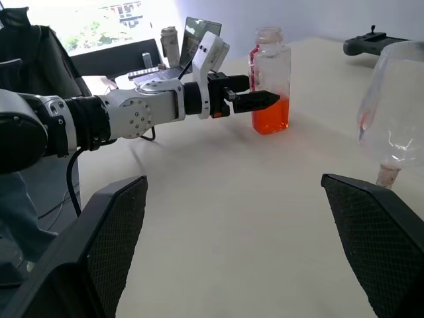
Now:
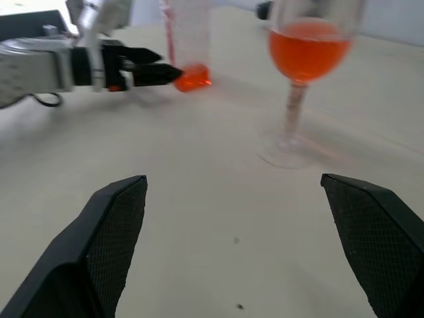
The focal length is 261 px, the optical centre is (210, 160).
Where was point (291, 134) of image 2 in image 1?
hidden
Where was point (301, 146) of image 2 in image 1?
hidden
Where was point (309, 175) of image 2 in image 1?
hidden
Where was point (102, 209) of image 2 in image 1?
on the gripper
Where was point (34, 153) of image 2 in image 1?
hidden
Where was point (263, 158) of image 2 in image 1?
hidden
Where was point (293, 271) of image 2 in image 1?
out of view
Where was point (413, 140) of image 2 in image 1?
out of view
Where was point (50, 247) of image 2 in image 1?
on the gripper
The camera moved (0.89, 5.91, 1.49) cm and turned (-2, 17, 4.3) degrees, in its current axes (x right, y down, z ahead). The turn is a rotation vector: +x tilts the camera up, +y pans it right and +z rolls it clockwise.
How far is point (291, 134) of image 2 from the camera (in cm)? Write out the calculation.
Same point in image 1: hidden, so can't triangulate
Depth ≈ 30.2 cm
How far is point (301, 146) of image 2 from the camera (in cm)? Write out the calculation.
Same point in image 1: hidden, so can't triangulate
Depth ≈ 28.4 cm
